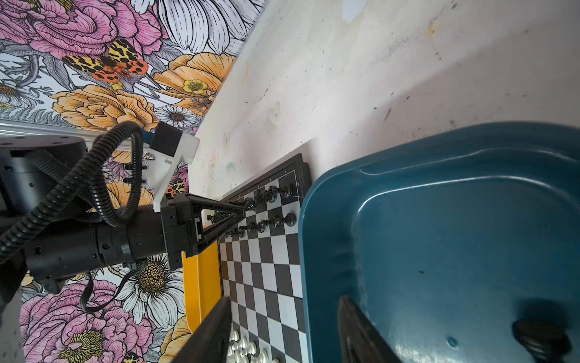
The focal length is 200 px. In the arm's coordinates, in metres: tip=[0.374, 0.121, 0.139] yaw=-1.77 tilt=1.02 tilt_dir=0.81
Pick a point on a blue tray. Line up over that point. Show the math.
Blue tray: at (439, 231)
Spot straight below the gripper: (403, 257)
Gap right in the picture ~ 0.025 m
Gap up in the picture ~ 0.023 m
Picture right, in the arm's axes = (cos(yaw), sin(yaw)) = (cos(-1.77), sin(-1.77)) = (-0.198, -0.980)
Picture up, in the arm's axes = (-sin(yaw), cos(yaw)) = (0.980, -0.198)
Move = gap right * picture right + gap up * picture up = 0.025 * (-0.198, -0.980) + 0.023 * (0.980, -0.198) = (0.018, -0.029) m
New position = tip + move = (0.374, 0.121) + (0.018, -0.029) = (0.392, 0.092) m
Length of the move = sqrt(0.018**2 + (-0.029)**2) = 0.034 m
Lined up to begin with (within 0.02 m)? 0.034 >= 0.02, so no
